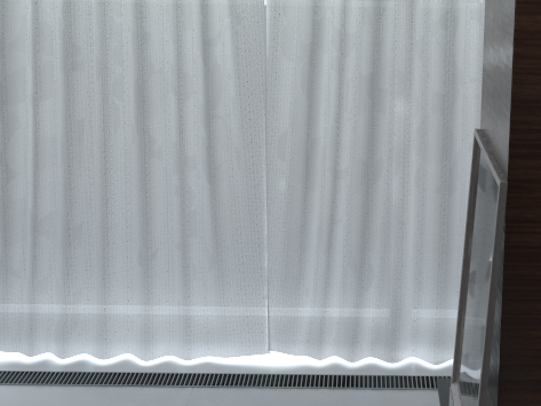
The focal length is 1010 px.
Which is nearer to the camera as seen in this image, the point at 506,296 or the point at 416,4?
the point at 506,296

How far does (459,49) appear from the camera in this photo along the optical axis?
362 cm

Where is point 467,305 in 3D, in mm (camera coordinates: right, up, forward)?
(492, -257, 2528)

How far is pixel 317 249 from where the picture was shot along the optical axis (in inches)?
154

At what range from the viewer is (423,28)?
3.64 m

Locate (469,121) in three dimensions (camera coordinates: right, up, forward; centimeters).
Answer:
(74, 30, 372)

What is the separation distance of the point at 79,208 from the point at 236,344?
795mm

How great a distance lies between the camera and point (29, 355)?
410cm

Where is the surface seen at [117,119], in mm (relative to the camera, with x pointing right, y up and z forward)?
(-566, 314, 3827)

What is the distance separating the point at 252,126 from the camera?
377 cm

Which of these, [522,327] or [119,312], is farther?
[119,312]

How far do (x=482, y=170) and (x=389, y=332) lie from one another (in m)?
1.66

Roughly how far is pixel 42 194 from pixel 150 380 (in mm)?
801

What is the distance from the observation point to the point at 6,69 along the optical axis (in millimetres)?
3742

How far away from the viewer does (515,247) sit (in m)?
2.06

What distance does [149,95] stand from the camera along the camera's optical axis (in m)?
3.74

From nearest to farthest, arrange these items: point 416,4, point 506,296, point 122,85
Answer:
point 506,296, point 416,4, point 122,85

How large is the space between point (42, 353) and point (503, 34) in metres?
2.67

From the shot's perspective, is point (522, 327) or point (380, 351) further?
point (380, 351)

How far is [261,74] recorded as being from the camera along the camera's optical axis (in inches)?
146

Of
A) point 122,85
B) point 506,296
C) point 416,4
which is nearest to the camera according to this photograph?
point 506,296

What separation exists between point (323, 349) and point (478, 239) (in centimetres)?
170

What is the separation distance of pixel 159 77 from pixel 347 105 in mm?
701
